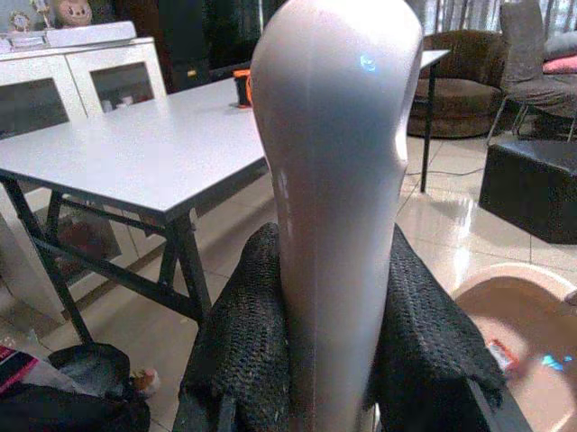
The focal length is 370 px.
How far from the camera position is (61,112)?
1111 mm

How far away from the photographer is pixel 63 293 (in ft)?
3.05

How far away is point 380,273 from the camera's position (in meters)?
0.06

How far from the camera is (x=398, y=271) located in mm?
70

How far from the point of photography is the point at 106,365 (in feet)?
2.71

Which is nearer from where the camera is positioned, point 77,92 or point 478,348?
point 478,348

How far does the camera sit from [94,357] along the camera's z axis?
2.781 feet

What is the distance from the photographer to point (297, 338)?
66 millimetres

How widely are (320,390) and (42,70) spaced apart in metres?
1.29

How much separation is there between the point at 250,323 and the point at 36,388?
79.1cm

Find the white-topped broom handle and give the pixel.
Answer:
(335, 162)

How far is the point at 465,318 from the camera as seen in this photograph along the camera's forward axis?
2.52 inches

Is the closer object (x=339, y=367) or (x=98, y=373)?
(x=339, y=367)

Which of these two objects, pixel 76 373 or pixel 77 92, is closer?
pixel 76 373

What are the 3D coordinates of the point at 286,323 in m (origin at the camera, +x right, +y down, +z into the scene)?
(-0.001, 0.019, 0.067)

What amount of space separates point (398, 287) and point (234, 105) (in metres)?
0.87

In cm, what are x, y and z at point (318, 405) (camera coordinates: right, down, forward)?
(0.5, 3.5, 6.8)

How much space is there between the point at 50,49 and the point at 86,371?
2.889 feet
